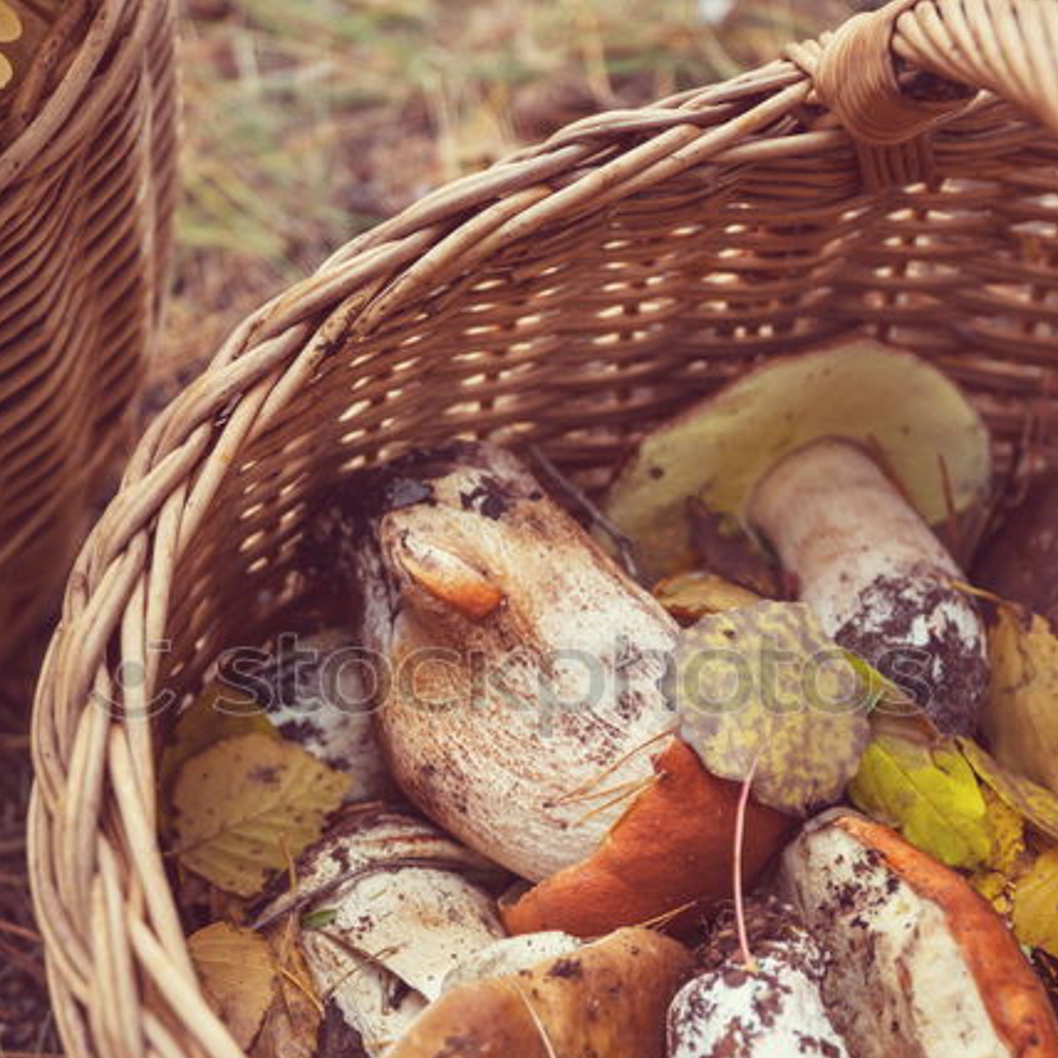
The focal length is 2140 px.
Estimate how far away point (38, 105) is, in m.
0.607
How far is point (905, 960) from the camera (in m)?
0.531
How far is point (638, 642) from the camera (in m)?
0.599
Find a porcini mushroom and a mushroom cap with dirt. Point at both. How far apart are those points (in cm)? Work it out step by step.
Porcini mushroom: pixel (536, 695), depth ≈ 58.8 cm
Mushroom cap with dirt: pixel (942, 1024), depth ≈ 52.2 cm
Gap in the image plane ≈ 12.7 cm
Depth gap = 58.8 - 52.2 = 6.6 cm
Distance = √(gap in the image plane² + depth gap²) = √(12.7² + 6.6²) = 14.3 cm
